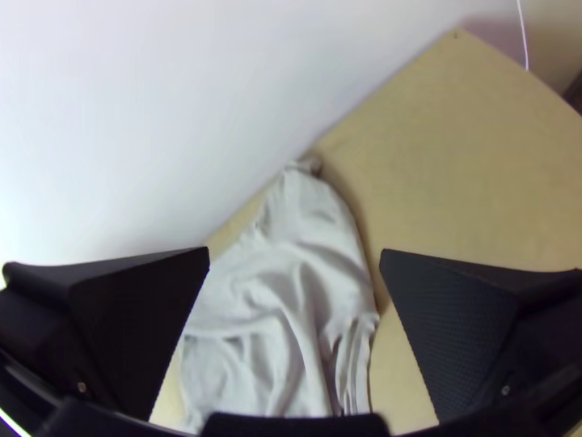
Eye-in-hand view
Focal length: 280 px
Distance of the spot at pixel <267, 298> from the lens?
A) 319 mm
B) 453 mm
B
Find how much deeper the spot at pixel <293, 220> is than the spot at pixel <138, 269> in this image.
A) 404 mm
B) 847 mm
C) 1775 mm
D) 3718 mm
A
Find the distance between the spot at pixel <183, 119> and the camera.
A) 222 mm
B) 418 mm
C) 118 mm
B
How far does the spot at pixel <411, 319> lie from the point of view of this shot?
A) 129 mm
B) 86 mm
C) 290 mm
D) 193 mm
B
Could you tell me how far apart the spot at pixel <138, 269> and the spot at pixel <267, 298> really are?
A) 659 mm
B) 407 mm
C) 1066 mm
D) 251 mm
B
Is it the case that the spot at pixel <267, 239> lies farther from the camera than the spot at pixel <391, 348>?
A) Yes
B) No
A
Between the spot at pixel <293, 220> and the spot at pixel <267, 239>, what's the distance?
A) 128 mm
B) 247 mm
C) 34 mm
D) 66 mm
D
